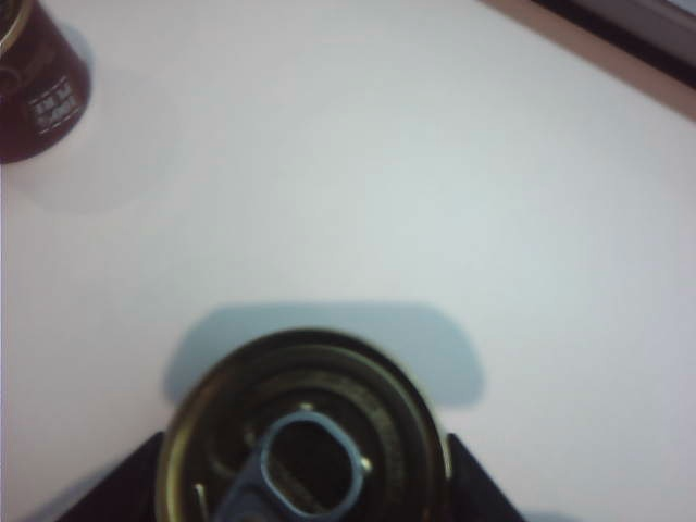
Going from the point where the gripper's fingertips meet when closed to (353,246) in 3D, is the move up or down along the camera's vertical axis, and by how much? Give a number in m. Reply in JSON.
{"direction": "up", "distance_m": 0.041}

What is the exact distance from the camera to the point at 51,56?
0.474ft

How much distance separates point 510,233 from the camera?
0.147 m

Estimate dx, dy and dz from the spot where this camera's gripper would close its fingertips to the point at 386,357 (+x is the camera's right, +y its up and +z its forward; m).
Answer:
(0.015, 0.018, 0.001)

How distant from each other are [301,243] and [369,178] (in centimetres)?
3.0

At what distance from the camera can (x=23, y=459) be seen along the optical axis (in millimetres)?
129

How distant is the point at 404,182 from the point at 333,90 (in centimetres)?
4.2

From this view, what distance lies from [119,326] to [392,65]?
4.73 inches

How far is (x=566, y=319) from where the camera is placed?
13.7 centimetres

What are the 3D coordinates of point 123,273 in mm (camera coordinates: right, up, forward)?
(-68, -4, 146)

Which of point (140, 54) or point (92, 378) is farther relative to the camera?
point (140, 54)

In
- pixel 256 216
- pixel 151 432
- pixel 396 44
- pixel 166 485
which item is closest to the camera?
pixel 166 485

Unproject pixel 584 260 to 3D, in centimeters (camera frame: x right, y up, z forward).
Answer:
(6.6, 0.0, 14.3)

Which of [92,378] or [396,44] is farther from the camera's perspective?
[396,44]

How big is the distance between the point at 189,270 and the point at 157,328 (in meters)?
0.019

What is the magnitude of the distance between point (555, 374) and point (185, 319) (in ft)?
0.337

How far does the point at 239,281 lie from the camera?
0.144 m

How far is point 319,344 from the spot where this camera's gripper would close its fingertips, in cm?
2.1

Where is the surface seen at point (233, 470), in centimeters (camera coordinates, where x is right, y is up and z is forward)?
(-2.3, -4.0, 9.4)

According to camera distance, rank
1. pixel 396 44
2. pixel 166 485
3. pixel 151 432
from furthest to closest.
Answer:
pixel 396 44
pixel 151 432
pixel 166 485

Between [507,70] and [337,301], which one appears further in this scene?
[507,70]

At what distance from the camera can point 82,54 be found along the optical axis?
176 millimetres

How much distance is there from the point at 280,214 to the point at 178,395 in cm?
5.9

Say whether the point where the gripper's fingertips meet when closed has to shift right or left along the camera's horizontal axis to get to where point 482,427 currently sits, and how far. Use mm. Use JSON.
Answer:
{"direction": "right", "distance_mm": 42}

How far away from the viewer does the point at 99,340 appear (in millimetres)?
140

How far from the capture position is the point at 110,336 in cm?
14.0

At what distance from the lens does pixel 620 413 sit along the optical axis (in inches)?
5.04
